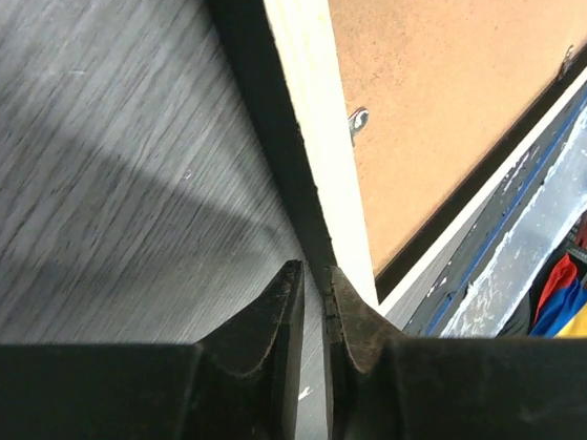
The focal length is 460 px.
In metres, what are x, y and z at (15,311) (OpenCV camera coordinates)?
(-0.059, 0.019, 0.099)

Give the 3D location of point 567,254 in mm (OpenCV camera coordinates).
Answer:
(625, 79, 996)

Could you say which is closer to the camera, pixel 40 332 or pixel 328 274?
pixel 40 332

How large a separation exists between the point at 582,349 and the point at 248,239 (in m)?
0.12

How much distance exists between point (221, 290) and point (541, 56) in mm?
207

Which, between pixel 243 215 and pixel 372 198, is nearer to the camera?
pixel 243 215

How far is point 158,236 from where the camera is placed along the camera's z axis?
117 mm

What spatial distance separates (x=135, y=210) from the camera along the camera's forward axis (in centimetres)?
10.8

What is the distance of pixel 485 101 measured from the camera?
0.20m

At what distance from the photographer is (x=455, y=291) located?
383mm

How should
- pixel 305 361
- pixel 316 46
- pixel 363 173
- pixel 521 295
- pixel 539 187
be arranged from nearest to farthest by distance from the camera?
1. pixel 316 46
2. pixel 363 173
3. pixel 305 361
4. pixel 539 187
5. pixel 521 295

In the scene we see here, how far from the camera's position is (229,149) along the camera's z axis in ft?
0.39

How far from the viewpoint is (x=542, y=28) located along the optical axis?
212mm

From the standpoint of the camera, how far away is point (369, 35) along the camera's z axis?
4.76 inches

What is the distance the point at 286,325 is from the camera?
0.308 ft

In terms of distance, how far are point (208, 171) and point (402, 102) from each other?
73 millimetres

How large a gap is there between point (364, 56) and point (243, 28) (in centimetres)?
4.6

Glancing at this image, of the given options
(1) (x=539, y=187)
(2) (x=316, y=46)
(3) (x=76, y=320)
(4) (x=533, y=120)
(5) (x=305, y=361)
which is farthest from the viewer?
(1) (x=539, y=187)

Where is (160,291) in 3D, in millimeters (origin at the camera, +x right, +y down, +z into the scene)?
(-37, 20, 128)

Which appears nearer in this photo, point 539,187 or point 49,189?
point 49,189

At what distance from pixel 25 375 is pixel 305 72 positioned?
0.249 ft

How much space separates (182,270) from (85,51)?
0.07 m

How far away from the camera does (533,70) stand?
233mm
